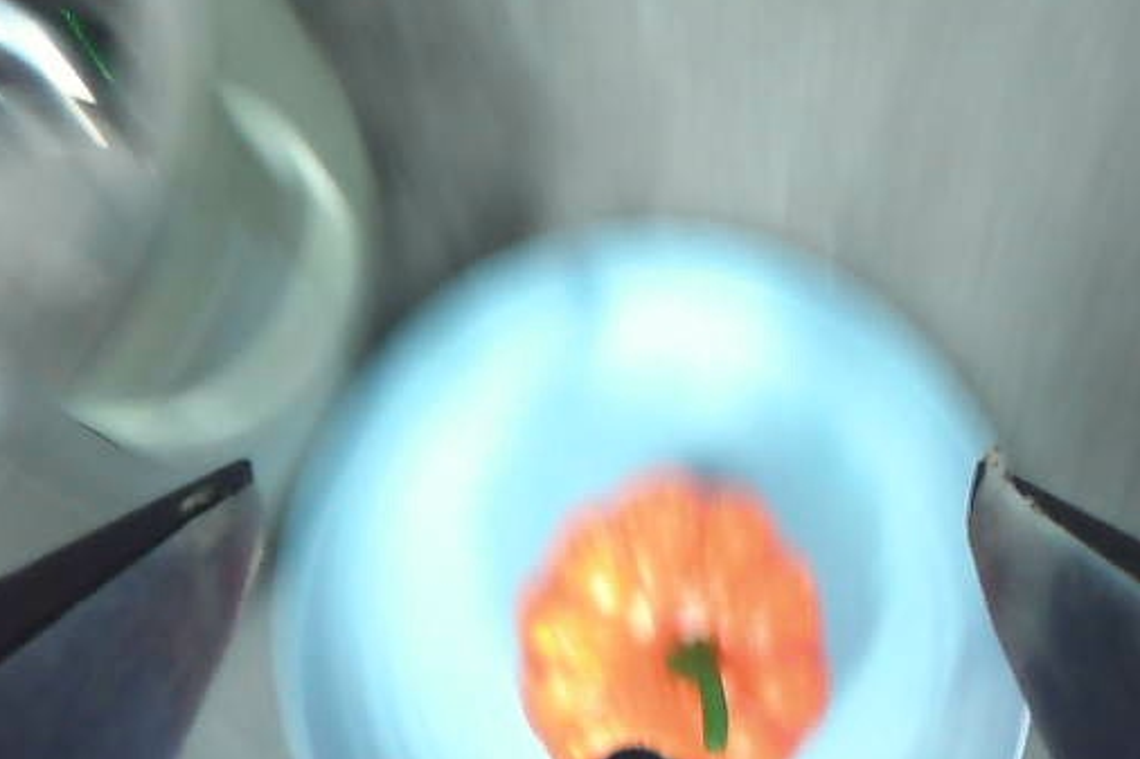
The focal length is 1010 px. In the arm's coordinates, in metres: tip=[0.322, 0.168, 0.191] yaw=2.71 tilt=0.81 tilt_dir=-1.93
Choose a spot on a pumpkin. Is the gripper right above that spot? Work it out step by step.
Pumpkin: at (670, 611)
Going straight down, the gripper lands at: (649, 608)
Gap right in the image ≈ 0.005 m
Gap up in the image ≈ -0.001 m
Image right, in the arm's axes = (cos(yaw), sin(yaw)) = (cos(2.71), sin(2.71)) = (-0.908, 0.418)
Image up, in the arm's axes = (-sin(yaw), cos(yaw)) = (-0.418, -0.908)
Move = gap right × image right + gap up × image up = 0.005 × (-0.908, 0.418) + (-0.001) × (-0.418, -0.908) = (-0.004, 0.003) m
Target = tip + move = (0.322, 0.168) + (-0.004, 0.003) = (0.318, 0.171) m
Distance to move = √((-0.004)² + 0.003²) = 0.005 m
Lined up (within 0.02 m)? 0.005 < 0.02, so yes
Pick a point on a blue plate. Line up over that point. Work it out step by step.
Blue plate: at (593, 356)
Going straight down, the gripper lands at: (649, 608)
Gap right in the image ≈ -0.018 m
Gap up in the image ≈ 0.080 m
Image right, in the arm's axes = (cos(yaw), sin(yaw)) = (cos(2.71), sin(2.71)) = (-0.908, 0.418)
Image up, in the arm's axes = (-sin(yaw), cos(yaw)) = (-0.418, -0.908)
Move = gap right × image right + gap up × image up = -0.018 × (-0.908, 0.418) + 0.080 × (-0.418, -0.908) = (-0.017, -0.080) m
Target = tip + move = (0.322, 0.168) + (-0.017, -0.080) = (0.305, 0.088) m
Distance to move = √((-0.017)² + (-0.080)²) = 0.082 m
Lined up before the move (within 0.02 m)? 0.082 ≥ 0.02, so no
